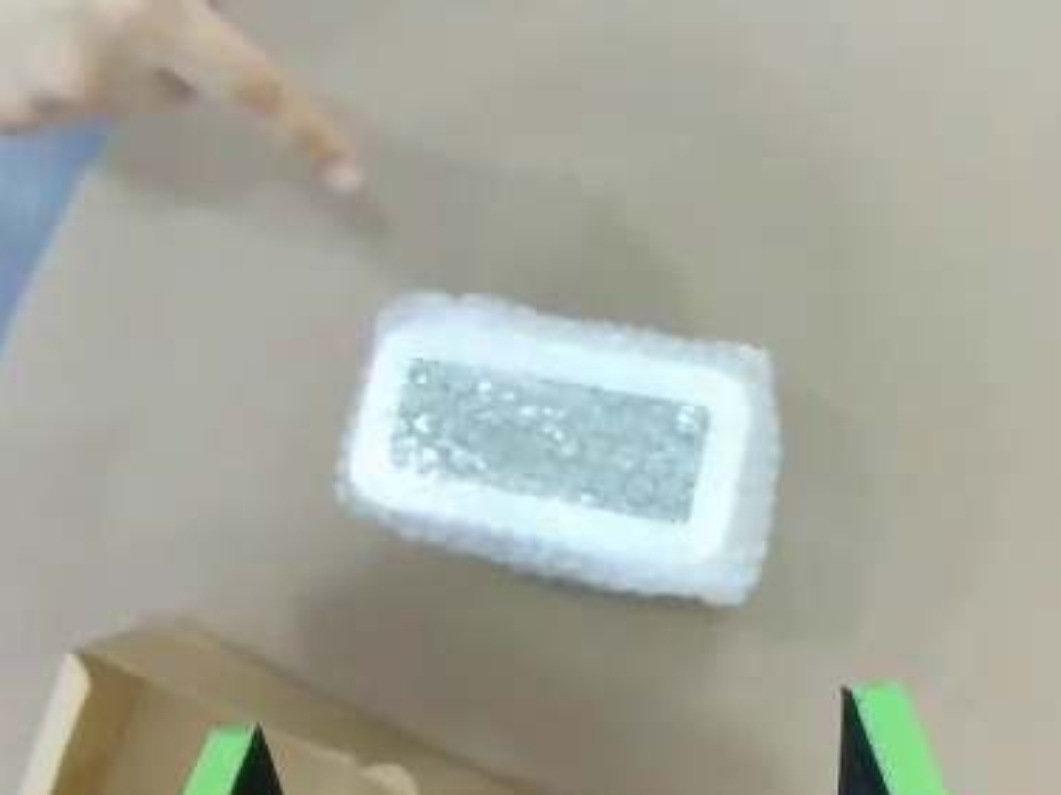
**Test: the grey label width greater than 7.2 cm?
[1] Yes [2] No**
[2] No

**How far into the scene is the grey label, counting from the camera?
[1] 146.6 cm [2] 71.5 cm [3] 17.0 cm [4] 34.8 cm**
[4] 34.8 cm

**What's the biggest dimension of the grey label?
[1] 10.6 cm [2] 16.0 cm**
[1] 10.6 cm

